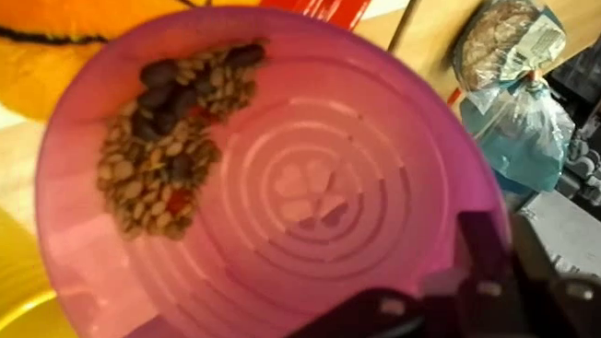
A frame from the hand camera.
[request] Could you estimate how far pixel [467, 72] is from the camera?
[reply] 88.2cm
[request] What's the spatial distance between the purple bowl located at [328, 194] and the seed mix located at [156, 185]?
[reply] 4.9cm
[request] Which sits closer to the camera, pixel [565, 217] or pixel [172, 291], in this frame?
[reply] pixel [172, 291]
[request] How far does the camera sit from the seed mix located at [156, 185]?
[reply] 20.0cm
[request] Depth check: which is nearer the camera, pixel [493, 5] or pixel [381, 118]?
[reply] pixel [381, 118]
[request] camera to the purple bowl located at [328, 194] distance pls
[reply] 19.7cm
